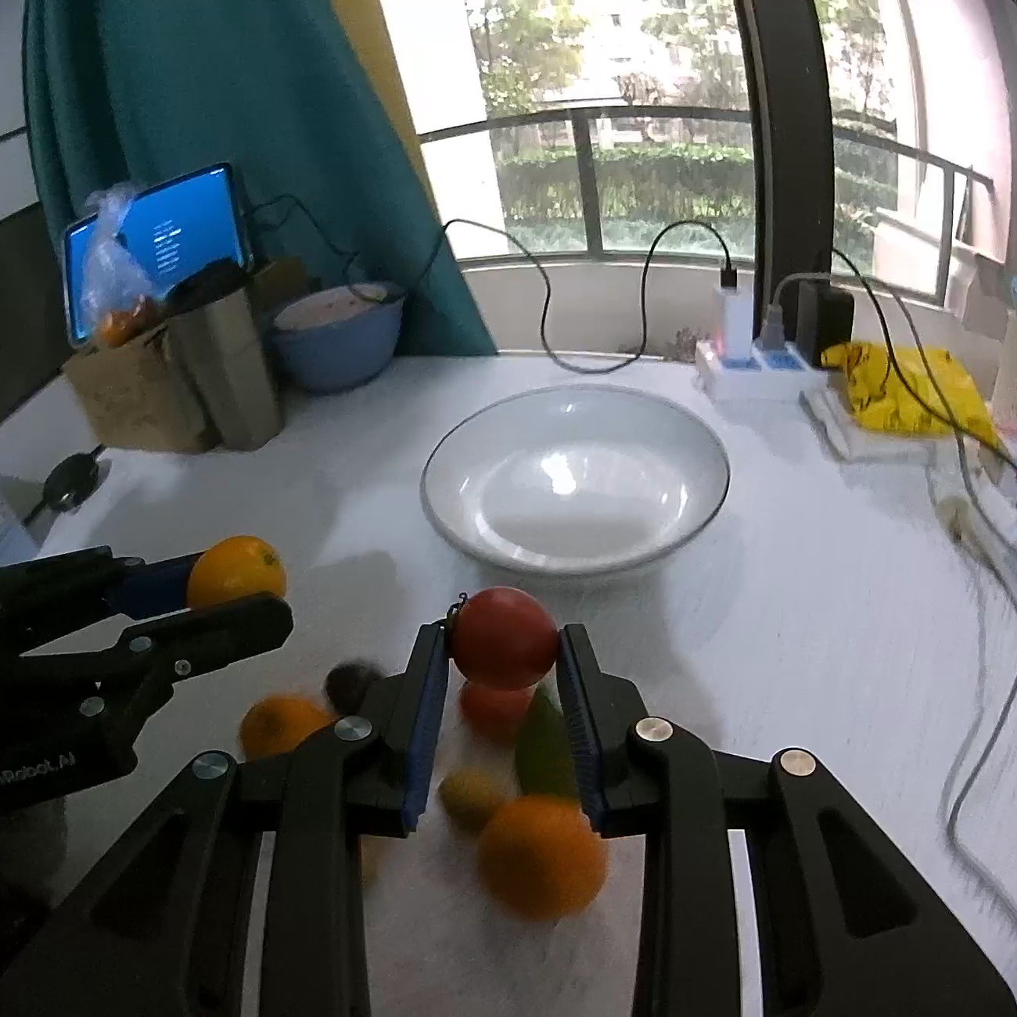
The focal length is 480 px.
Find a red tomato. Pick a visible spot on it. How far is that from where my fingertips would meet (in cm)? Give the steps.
Where the fingertips would meet: at (503, 644), depth ≈ 12.9 cm
Red tomato: at (504, 644), depth ≈ 11.3 cm
Ahead = object depth − fingertip depth = 11.3 − 12.9 = -1.6 cm
Right of the fingertips ≈ 0.0 cm
Down from the fingertips ≈ -0.5 cm
Total distance = √(ahead² + right² + down²) = √((-1.6)² + 0.0² + (-0.5)²) = 1.7 cm
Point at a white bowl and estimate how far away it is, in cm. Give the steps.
Pixel: (574, 478)
Edge pixels: (422, 480), (729, 480)
Size in the image = 729 − 422 = 307 px
Actual size ≈ 17.6 cm
Distance from the camera = focal length × actual size ÷ size in the image = 480 × 17.6 ÷ 307 = 27.5 cm
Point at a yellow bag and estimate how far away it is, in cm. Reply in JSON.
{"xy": [878, 397], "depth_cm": 25.2}
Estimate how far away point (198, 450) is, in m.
0.410
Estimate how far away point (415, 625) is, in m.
0.239
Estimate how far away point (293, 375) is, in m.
0.439
